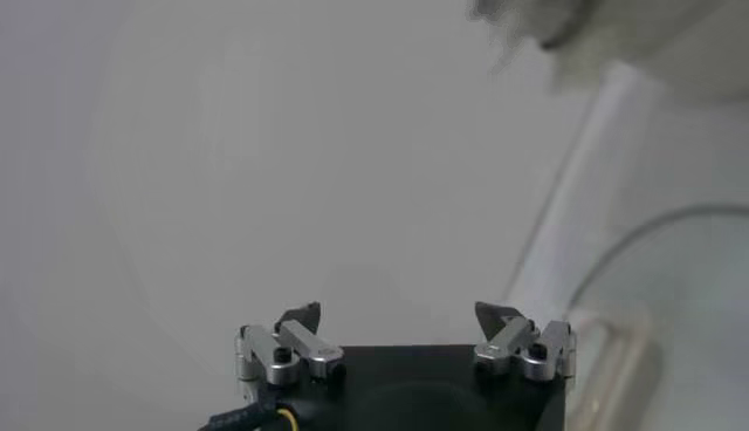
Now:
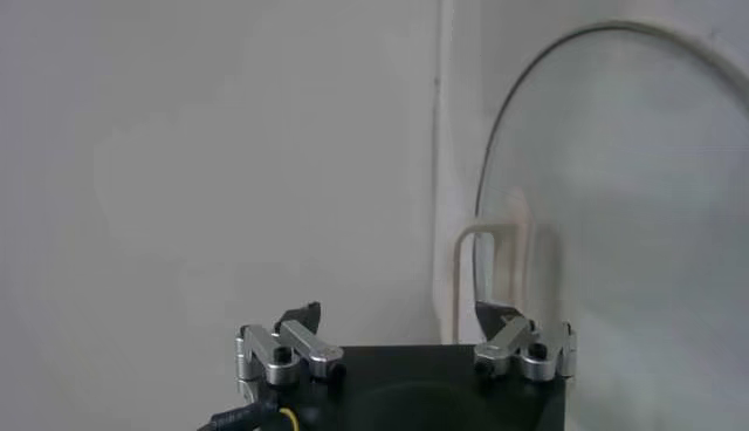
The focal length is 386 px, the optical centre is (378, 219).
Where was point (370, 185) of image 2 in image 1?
[466, 239]
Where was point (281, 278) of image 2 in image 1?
[357, 284]
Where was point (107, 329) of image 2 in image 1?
[198, 265]
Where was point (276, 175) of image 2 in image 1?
[392, 198]
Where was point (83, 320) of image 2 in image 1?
[185, 249]
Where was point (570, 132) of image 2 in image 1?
[706, 279]
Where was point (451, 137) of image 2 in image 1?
[559, 229]
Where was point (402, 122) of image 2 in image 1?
[516, 197]
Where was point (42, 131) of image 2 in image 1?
[230, 93]
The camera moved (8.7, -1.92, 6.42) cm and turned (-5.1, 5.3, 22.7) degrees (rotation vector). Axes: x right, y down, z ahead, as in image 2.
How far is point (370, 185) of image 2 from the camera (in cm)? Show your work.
In image 1: (466, 239)
Lens distortion: small
Without the rotation = (466, 239) rotated by (5.1, -5.3, -22.7) degrees = (424, 177)
Parallax in x = 424 − 370 = 54 px
Pixels from centre = 424 − 378 = 46 px
Depth = (focal length × move right − pixels from centre × move ahead) / parallax = (386 × 8.7 − 46 × 6.42) / 54 = (3358.2 − 295.32) / 54 = 3062.88 / 54 = 56.7 cm
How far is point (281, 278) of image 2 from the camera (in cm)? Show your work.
In image 1: (357, 284)
Lens distortion: small
Without the rotation = (357, 284) rotated by (5.1, -5.3, -22.7) degrees = (342, 260)
Parallax in x = 342 − 281 = 61 px
Pixels from centre = 342 − 378 = -36 px
Depth = (focal length × move right − pixels from centre × move ahead) / parallax = (386 × 8.7 − (-36) × 6.42) / 61 = (3358.2 − (-231.12)) / 61 = 3589.32 / 61 = 58.8 cm
